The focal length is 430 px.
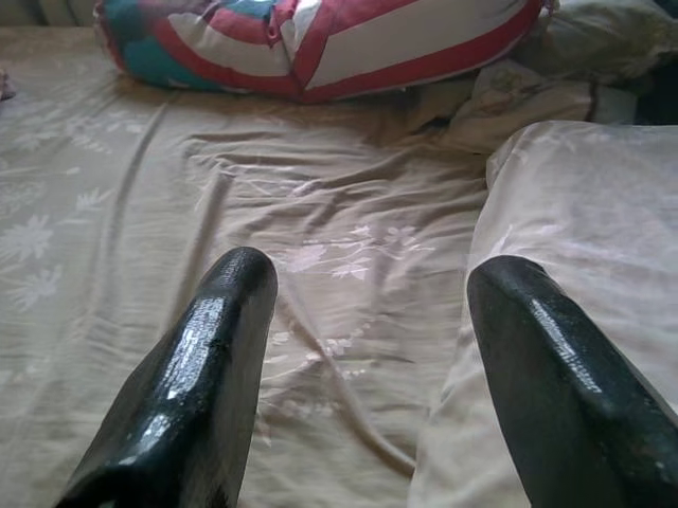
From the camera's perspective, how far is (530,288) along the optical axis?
3.20 inches

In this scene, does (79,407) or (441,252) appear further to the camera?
(441,252)

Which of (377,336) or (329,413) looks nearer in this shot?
(329,413)

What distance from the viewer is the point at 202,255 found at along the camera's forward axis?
1.801 feet

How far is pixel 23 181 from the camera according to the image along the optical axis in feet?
2.233

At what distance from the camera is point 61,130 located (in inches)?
31.47

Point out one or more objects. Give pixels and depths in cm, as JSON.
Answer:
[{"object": "sheet", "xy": [318, 264], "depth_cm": 54.0}]

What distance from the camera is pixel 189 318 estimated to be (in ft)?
0.226

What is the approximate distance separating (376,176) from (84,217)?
444 mm

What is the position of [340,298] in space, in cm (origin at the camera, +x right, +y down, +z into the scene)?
(-0.1, 5.1, 49.3)

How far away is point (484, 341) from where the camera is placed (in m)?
0.099

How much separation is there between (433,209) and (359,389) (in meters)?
0.307

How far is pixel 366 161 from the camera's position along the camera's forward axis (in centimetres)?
69.7

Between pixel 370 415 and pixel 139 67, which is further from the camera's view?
pixel 139 67

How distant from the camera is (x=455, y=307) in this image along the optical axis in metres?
0.490

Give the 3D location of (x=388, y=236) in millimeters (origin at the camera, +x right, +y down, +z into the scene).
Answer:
(64, -26, 576)

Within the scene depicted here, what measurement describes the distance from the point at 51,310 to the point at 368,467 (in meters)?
0.406

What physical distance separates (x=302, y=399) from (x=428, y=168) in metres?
0.432
